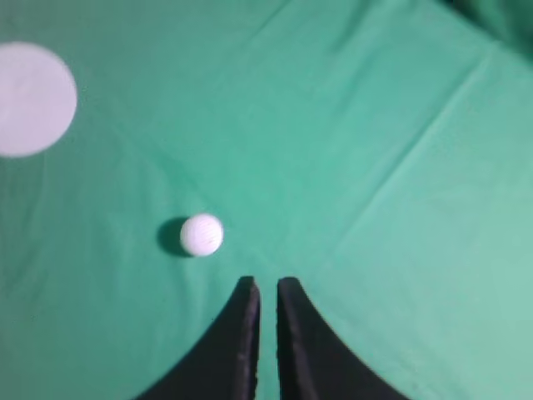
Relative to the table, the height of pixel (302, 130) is 0 mm.
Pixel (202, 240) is 36 mm above the table.
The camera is 426 mm above the table.
